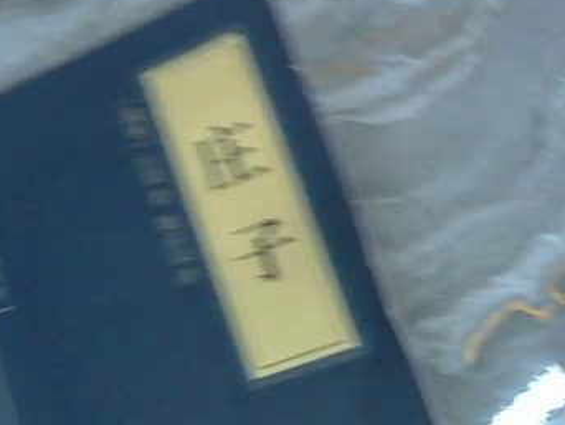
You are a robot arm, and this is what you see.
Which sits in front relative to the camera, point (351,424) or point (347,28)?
point (351,424)

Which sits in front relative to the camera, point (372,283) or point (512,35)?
point (372,283)

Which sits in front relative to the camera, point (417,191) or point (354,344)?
point (354,344)

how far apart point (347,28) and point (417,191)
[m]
approximately 0.058 m

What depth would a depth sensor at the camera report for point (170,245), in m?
approximately 0.190 m

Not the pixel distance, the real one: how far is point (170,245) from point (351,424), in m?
approximately 0.070 m

